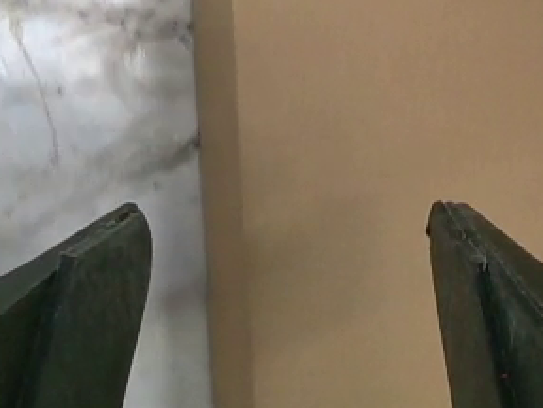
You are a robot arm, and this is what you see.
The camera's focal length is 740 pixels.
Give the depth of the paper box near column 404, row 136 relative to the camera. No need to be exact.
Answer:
approximately 20 centimetres
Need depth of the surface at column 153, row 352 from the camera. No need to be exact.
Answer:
approximately 20 centimetres
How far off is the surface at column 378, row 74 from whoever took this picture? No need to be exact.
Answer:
approximately 19 centimetres
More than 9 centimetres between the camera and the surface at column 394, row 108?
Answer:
yes
